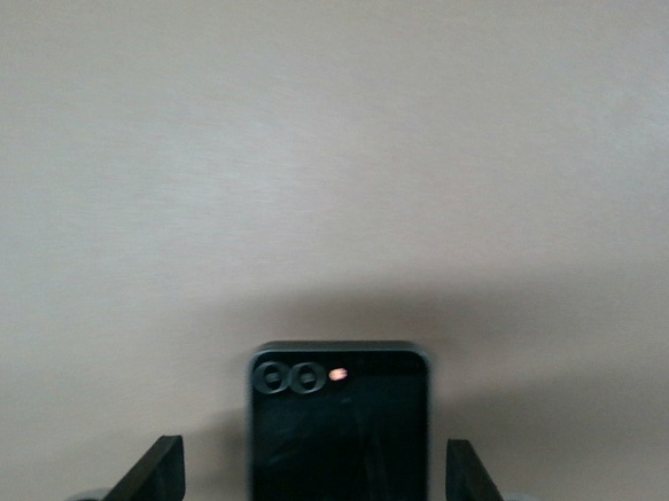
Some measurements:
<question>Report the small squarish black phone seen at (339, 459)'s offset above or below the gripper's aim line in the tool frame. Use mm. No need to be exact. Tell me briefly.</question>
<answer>Looks like 5 millimetres down.</answer>
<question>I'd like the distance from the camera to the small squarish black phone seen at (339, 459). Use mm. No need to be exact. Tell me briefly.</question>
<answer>Its depth is about 165 millimetres.</answer>
